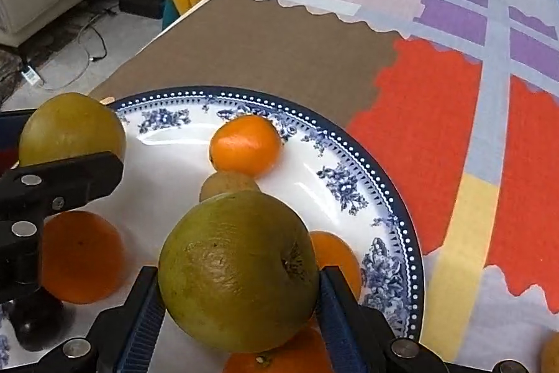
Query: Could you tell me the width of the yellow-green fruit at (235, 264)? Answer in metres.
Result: 0.045 m.
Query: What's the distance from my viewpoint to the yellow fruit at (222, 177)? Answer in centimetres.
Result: 16.9 cm.
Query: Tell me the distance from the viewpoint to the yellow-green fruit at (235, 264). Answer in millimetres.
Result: 95 mm.
